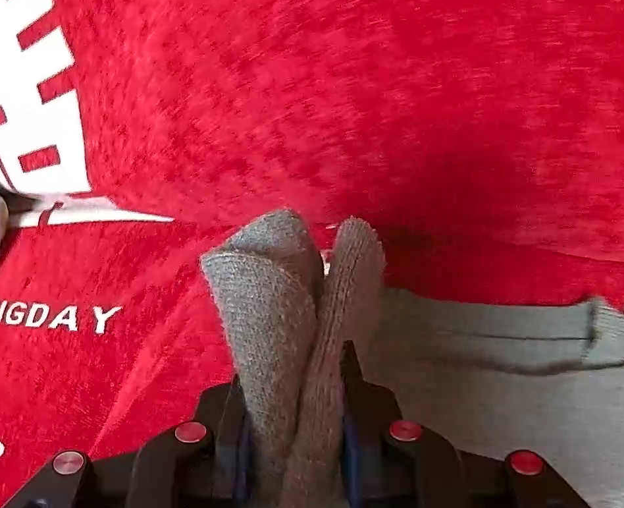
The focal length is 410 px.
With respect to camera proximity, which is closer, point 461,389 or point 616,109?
point 616,109

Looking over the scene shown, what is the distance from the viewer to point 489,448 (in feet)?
0.548

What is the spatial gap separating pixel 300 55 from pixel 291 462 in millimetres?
150

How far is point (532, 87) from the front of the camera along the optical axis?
0.125 meters

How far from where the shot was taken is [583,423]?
0.511 ft

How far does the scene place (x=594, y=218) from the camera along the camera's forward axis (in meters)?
0.157

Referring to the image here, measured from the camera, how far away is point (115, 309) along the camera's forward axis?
312 millimetres

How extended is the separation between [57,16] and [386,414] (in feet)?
1.027

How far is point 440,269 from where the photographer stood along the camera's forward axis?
0.240 metres

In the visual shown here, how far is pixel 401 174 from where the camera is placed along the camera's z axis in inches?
7.33

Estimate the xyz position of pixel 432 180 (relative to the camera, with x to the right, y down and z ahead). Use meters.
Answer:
(0.056, -0.034, 0.182)

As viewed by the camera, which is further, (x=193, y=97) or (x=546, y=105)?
(x=193, y=97)

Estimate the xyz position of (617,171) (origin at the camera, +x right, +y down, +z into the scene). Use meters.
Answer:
(0.127, -0.034, 0.130)

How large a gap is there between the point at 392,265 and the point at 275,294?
15.9cm

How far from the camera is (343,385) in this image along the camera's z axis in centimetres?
9.8

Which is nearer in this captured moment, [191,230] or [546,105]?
[546,105]

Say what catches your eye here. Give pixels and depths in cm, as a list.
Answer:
- grey garment [292, 311]: 10.2 cm
